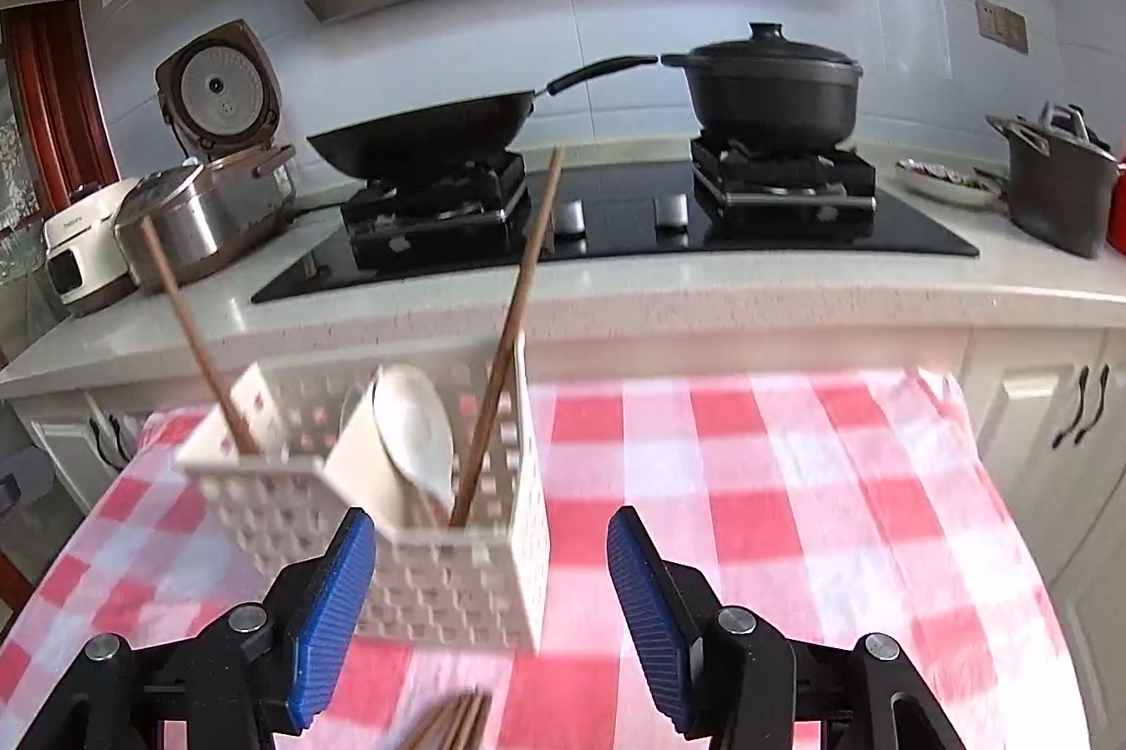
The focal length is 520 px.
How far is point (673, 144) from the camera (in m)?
0.784
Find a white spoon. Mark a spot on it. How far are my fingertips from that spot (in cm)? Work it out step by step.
Where the fingertips would meet: pixel (492, 537), depth ~ 12.9 cm
White spoon: pixel (414, 436), depth ~ 24.6 cm
Forward = object depth - fingertip depth = 24.6 - 12.9 = 11.7 cm
Right of the fingertips ~ -3.6 cm
Down from the fingertips ~ -1.7 cm
Total distance = sqrt(forward**2 + right**2 + down**2) = sqrt(11.7**2 + (-3.6)**2 + (-1.7)**2) = 12.4 cm
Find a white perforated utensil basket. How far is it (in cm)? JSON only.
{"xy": [452, 561], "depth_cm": 19.9}
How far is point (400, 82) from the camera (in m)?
0.817
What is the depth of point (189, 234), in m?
0.667
